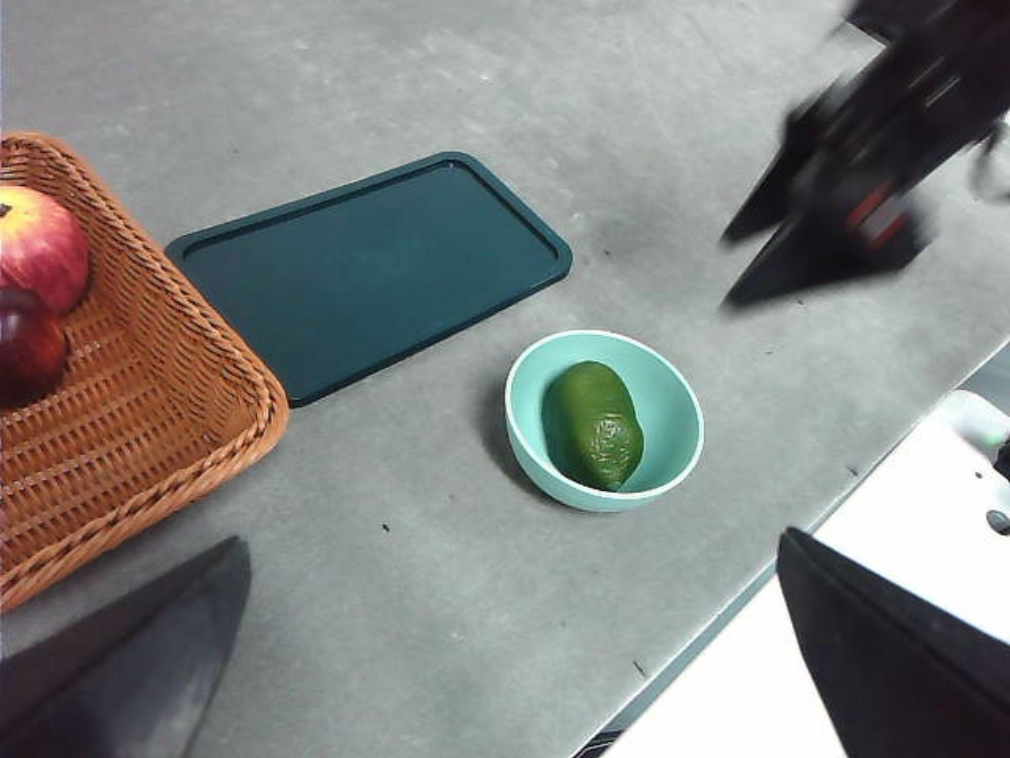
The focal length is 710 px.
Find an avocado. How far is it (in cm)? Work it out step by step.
Position in the image: (591, 422)
Opposite edges: (571, 367), (610, 490)
Size in pixels = sqrt((610 - 571)^2 + (490 - 367)^2) = 129 px
Physical size ≈ 8.1 cm
Depth = focal length * physical size / size in pixels = 710 * 8.1 / 129 = 44.6 cm
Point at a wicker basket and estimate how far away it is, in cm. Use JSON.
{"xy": [166, 406], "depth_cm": 41.5}
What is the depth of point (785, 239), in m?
0.366
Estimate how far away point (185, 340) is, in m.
0.400
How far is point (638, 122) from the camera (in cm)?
71.7
